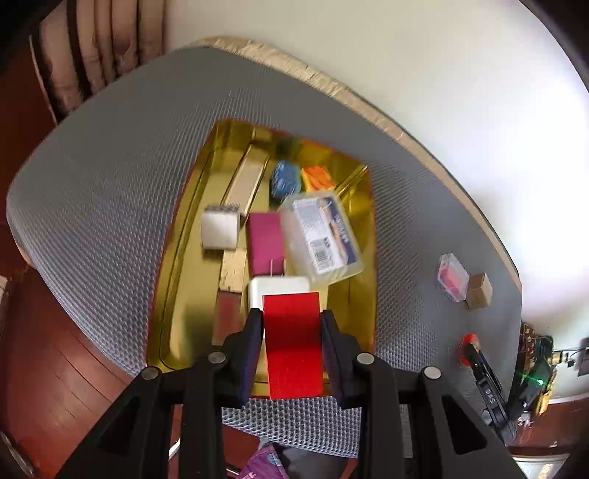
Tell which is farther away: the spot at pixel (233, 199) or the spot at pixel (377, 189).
The spot at pixel (377, 189)

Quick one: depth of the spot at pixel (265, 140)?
0.226 m

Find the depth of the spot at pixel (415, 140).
0.416 m

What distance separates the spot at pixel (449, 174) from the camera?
0.438 m

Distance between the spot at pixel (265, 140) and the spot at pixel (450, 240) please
0.354 m

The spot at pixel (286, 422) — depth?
0.184 m

